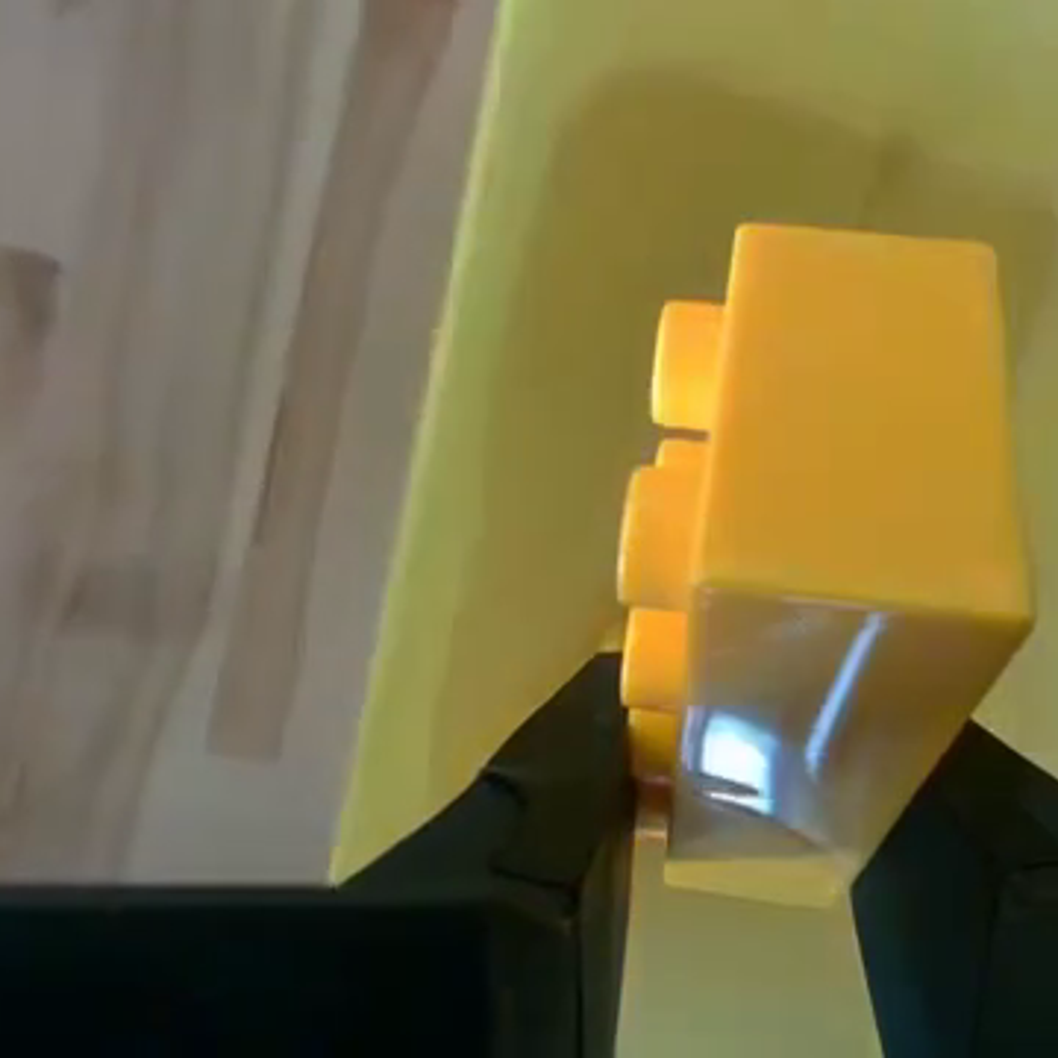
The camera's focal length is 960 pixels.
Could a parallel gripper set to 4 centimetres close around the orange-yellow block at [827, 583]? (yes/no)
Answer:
Yes.
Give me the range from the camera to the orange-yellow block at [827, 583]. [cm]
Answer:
Roughly 5.7 centimetres.
